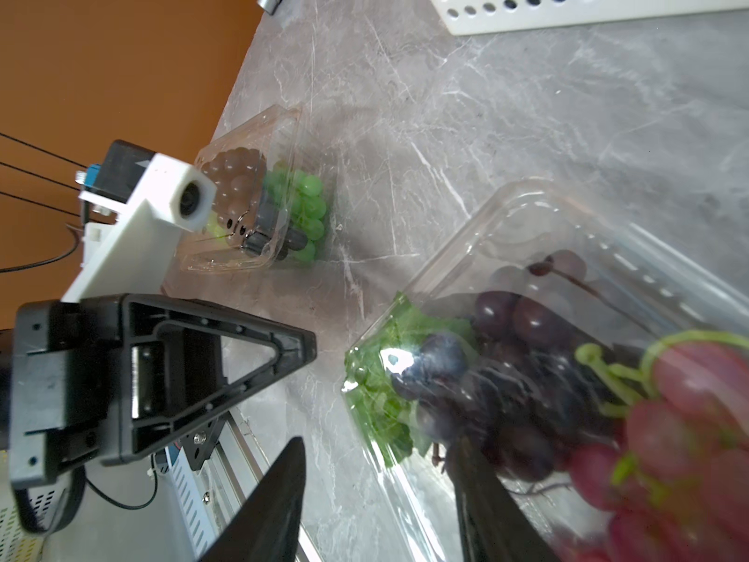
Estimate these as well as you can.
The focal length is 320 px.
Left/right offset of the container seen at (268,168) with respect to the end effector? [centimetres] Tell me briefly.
Approximately 8.9 cm left.
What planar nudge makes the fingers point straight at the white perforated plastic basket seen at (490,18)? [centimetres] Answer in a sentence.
Shift 7.5 cm right and 13.8 cm up.
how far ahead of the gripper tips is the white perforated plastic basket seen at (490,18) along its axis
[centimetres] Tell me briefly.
The white perforated plastic basket seen at (490,18): 20.7 cm.
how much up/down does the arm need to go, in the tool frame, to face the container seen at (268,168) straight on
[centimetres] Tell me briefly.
4.6 cm up relative to the gripper axis.
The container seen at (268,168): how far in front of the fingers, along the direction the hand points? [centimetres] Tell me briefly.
Looks like 19.5 cm.
